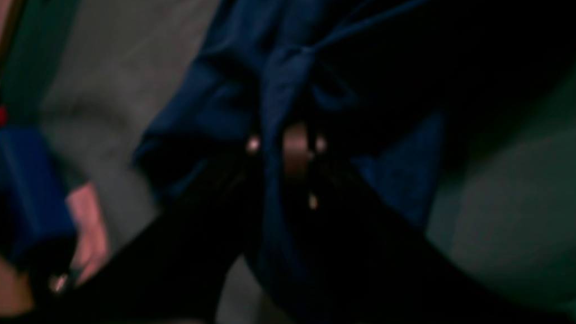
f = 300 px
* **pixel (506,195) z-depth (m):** 0.112
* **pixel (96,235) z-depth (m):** 0.265
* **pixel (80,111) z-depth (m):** 0.274
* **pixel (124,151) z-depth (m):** 0.239
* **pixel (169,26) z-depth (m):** 0.208
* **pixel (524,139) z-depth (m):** 0.109
